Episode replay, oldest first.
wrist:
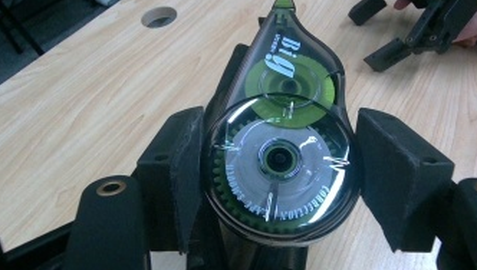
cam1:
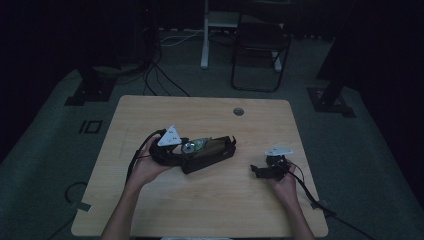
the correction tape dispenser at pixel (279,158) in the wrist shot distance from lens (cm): 9.4
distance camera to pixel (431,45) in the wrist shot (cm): 27.1
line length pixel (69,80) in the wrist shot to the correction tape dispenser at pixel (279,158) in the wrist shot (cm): 35.7
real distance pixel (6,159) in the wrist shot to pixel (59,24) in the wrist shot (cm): 145.6
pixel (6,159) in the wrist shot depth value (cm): 31.5
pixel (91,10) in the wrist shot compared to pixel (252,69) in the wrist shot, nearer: pixel (252,69) in the wrist shot
